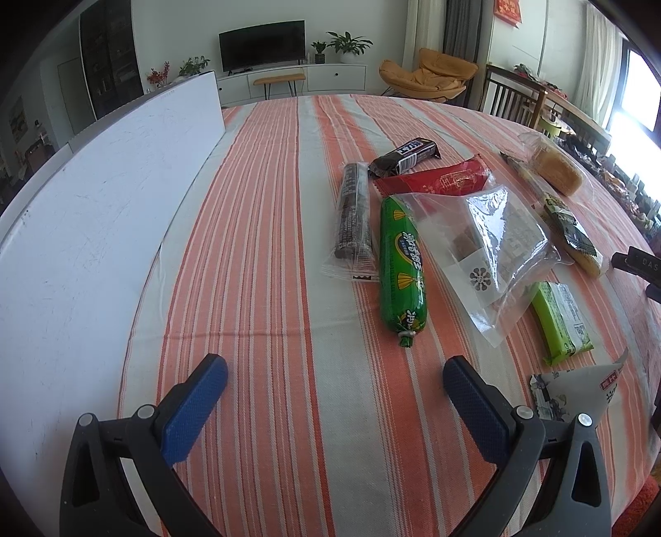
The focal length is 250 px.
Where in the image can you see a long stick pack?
(570,231)

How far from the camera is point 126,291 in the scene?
11.7 cm

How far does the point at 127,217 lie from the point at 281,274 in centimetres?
11.0

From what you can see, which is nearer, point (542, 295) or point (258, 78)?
point (542, 295)

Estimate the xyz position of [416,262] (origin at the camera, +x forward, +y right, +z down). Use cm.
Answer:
(12.3, 4.1, -1.1)

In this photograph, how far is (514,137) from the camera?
35.3 cm

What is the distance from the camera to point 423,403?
0.327ft

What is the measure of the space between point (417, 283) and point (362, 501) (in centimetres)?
10.1

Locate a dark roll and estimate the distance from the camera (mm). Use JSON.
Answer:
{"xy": [353, 215], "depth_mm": 151}

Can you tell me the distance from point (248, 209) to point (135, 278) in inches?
3.77

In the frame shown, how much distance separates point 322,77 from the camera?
6.187 ft

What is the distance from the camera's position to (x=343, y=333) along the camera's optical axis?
0.396 feet

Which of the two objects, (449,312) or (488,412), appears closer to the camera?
(488,412)

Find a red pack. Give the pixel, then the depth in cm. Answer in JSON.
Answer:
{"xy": [438, 182], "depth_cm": 17.0}

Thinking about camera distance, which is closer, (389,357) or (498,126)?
(389,357)

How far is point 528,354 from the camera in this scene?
110mm

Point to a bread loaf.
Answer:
(556, 172)

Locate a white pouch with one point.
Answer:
[578, 388]

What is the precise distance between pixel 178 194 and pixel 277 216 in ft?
0.33

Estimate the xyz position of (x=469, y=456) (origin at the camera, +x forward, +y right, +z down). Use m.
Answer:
(0.083, 0.061, 0.078)

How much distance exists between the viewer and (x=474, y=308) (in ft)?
0.41

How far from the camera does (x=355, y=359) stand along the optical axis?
11.3 centimetres

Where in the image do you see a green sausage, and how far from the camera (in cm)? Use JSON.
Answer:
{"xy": [403, 269], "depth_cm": 12.0}
